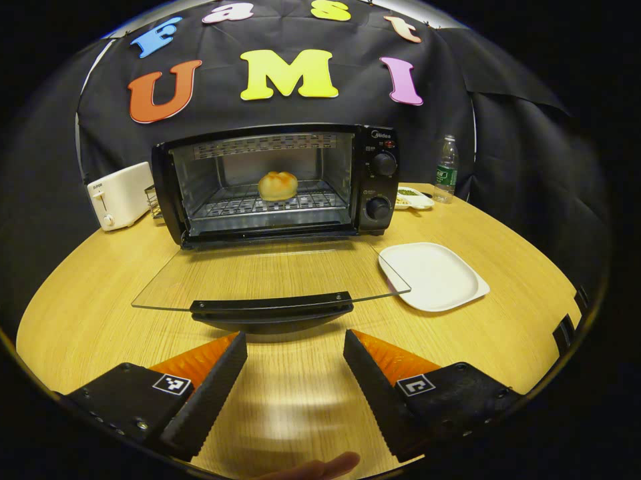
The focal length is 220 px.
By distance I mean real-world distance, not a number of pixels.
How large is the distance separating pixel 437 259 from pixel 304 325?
193 mm

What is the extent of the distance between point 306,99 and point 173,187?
0.540 meters

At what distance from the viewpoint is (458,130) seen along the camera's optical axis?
61.5 centimetres

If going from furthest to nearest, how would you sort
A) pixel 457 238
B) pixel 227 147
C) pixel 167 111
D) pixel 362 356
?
pixel 167 111 → pixel 457 238 → pixel 227 147 → pixel 362 356

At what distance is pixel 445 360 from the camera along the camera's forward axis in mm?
124

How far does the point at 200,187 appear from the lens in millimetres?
278

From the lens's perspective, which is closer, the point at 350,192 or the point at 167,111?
the point at 350,192

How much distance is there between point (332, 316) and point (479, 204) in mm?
861

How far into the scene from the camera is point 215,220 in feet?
0.871

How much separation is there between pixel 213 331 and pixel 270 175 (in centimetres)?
23.0

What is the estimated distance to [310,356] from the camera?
14.0 cm

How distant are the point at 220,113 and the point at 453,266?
0.699 meters

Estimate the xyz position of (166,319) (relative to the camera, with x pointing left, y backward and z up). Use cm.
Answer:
(14.9, -15.5, -8.9)

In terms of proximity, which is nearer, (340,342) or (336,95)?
(340,342)

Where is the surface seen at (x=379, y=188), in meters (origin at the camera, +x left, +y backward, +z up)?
(-0.072, -0.243, 0.070)

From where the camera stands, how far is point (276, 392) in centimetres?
11.0

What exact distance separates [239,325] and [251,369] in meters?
0.041

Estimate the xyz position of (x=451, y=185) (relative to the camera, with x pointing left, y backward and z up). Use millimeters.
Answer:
(-306, -411, 143)

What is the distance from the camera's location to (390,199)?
25.2 centimetres

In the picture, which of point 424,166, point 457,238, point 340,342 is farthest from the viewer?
point 424,166

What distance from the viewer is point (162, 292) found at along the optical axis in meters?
0.186

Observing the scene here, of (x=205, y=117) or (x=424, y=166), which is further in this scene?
(x=424, y=166)

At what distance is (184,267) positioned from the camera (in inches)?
9.00
